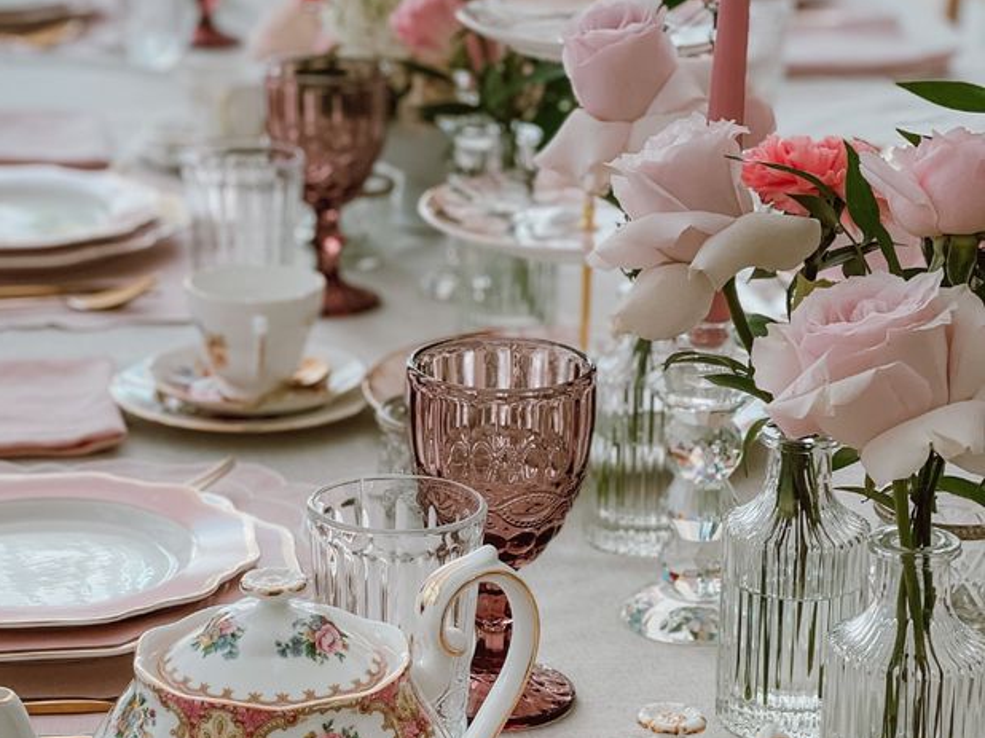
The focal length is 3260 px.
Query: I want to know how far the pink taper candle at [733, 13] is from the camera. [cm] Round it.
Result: Maybe 150 centimetres.
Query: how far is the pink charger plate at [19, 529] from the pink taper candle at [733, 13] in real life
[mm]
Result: 433 millimetres or so.
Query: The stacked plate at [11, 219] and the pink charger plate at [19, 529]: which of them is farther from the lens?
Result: My answer is the stacked plate.
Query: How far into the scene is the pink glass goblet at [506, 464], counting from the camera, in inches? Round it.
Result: Somewhere near 57 inches.
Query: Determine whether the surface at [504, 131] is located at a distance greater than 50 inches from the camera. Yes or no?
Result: Yes
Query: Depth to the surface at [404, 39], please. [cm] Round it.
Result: 205 centimetres.
